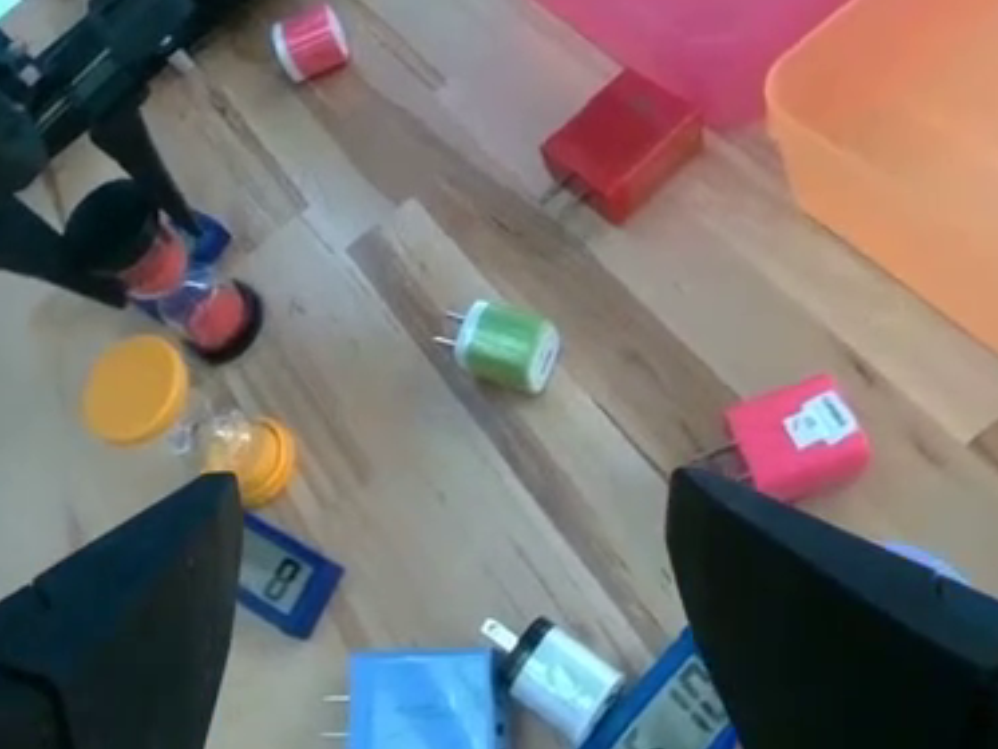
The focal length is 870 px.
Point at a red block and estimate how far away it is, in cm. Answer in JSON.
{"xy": [630, 137], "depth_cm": 37.9}
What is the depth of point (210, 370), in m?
0.449
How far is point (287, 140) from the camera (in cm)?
49.7
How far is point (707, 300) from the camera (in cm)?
36.1
